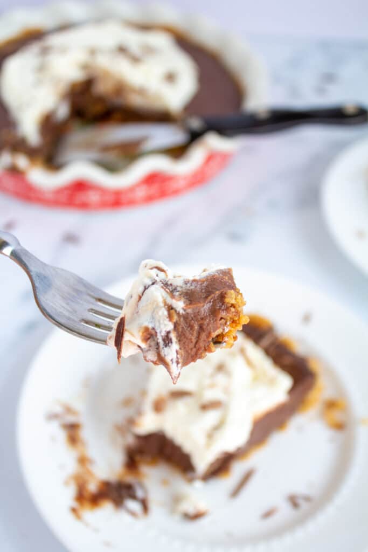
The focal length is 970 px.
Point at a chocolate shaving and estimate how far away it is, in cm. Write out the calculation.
Location: (119, 337)
Edges: (117, 360), (122, 316)
Size in pixels = √((122 − 117)² + (360 − 316)²) = 44 px
Real size ≈ 1.7 cm
Depth = focal length × real size / size in pixels = 970 × 1.7 / 44 = 37.5 cm
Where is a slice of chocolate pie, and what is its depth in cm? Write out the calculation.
Location: (222, 403)
Edges: (131, 456), (301, 357)
Size in pixels = √((301 − 131)² + (456 − 357)²) = 197 px
Real size ≈ 9.1 cm
Depth = focal length × real size / size in pixels = 970 × 9.1 / 197 = 44.8 cm
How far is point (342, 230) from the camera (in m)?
0.54
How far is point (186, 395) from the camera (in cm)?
44.8
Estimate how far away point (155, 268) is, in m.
0.37
